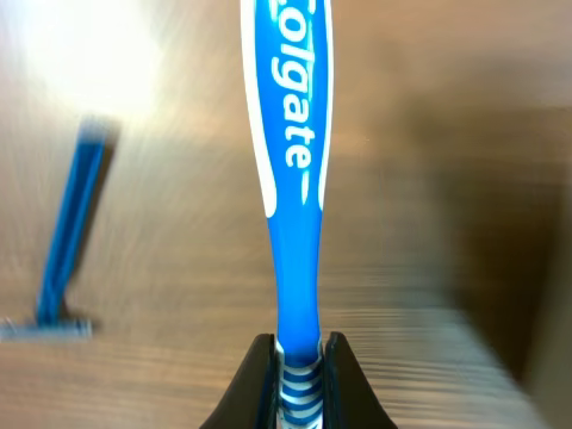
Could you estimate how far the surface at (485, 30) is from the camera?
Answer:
181 mm
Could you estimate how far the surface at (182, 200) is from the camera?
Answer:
202 mm
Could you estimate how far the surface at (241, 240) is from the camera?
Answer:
209 mm
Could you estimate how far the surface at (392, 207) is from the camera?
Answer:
206 mm
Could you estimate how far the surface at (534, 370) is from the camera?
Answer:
242 mm
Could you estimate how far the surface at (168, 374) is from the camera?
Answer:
233 mm
